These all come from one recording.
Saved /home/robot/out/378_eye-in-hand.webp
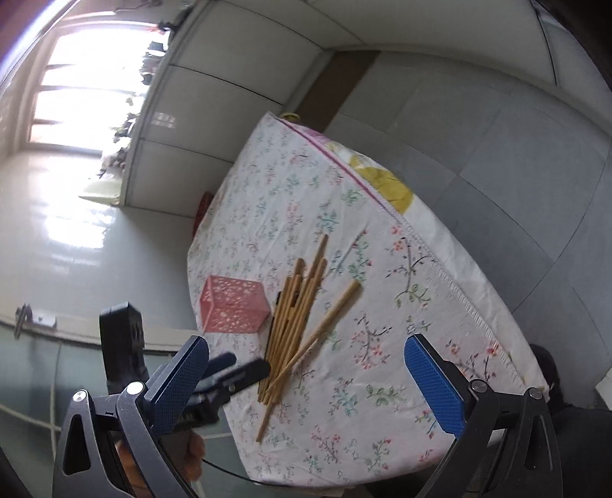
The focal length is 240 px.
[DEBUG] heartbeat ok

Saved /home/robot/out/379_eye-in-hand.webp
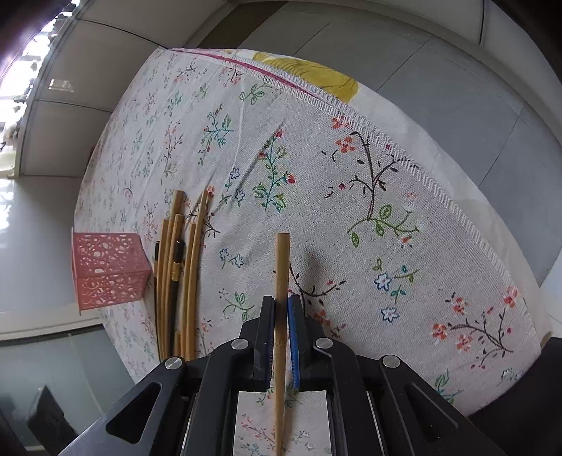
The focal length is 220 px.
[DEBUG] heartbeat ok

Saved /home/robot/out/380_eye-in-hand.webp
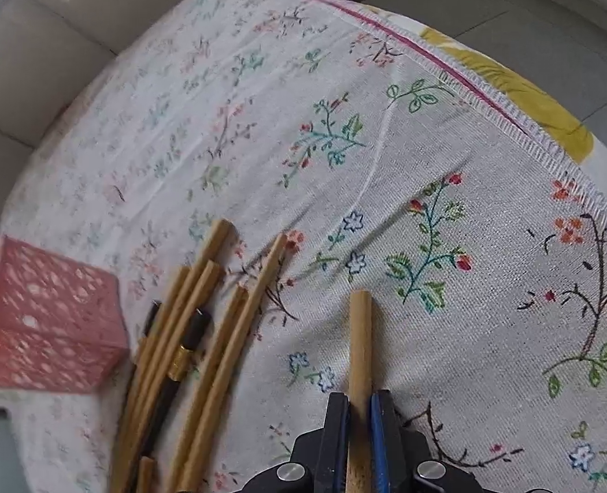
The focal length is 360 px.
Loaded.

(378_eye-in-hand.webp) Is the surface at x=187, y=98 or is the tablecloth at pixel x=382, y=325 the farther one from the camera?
The surface at x=187, y=98 is farther.
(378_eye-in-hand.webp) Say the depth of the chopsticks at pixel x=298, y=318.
Around 30.8 cm.
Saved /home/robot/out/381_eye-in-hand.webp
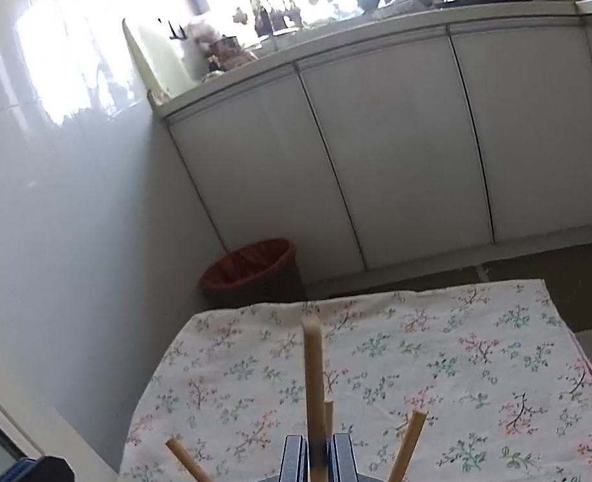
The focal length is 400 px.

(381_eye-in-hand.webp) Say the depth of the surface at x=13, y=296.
Its depth is about 49.4 cm.
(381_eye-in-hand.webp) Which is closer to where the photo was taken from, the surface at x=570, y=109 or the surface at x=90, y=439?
It looks like the surface at x=90, y=439 is nearer.
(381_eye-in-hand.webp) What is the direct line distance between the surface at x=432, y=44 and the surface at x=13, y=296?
102.5 cm or so.
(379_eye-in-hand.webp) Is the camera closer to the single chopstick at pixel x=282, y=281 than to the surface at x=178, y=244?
yes
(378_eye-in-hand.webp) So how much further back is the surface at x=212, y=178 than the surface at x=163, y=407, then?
107.6 cm farther.
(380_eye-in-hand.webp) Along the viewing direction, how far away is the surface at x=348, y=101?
Roughly 17.0 cm.
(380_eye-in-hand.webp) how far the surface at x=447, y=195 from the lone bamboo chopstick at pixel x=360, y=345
I'd say 6.5 cm.
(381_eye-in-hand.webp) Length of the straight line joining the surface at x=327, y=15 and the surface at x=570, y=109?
~95.8 cm
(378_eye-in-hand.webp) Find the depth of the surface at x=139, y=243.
That's 89.9 cm.
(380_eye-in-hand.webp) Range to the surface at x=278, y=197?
It's about 17.3 cm away.
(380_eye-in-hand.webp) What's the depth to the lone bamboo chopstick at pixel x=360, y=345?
Maybe 12.0 cm.
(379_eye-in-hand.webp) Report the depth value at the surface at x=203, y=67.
It's 17.2 cm away.
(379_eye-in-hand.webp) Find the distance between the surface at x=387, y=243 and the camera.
10.0 cm from the camera.
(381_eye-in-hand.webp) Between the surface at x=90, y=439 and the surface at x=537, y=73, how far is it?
~127.9 cm
